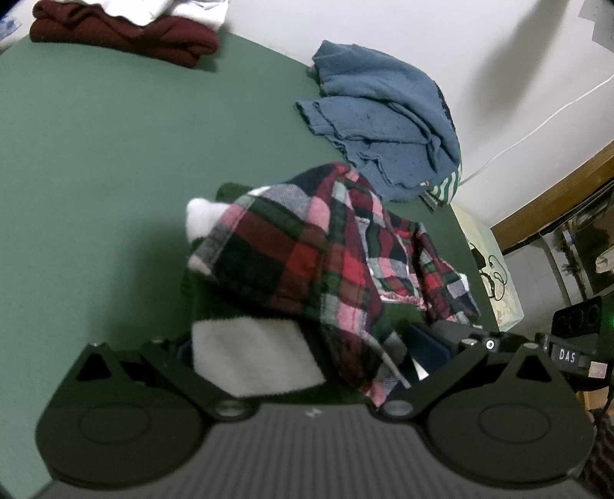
measured depth of the green-and-white knit garment at pixel (253, 357):
4 in
the printed box at pixel (494, 268) depth beyond the green table at pixel (114, 153):
31 in
measured depth of the blue sweater at pixel (383, 115):
15 in
the point at (263, 377) depth:
4 in
the green-striped garment at pixel (445, 188) depth estimate:
18 in
camera range to the point at (368, 243):
7 in
d(the green table at pixel (114, 153), the printed box at pixel (494, 268)):
46 in
camera depth of the point at (273, 308):
4 in
